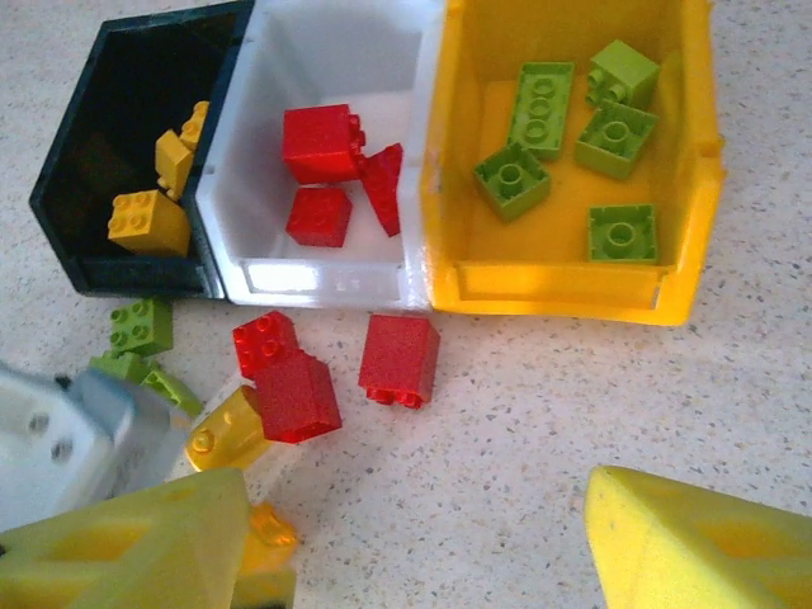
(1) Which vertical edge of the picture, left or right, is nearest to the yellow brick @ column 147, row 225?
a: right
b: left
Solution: b: left
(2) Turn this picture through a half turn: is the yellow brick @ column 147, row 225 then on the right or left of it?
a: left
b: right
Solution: b: right
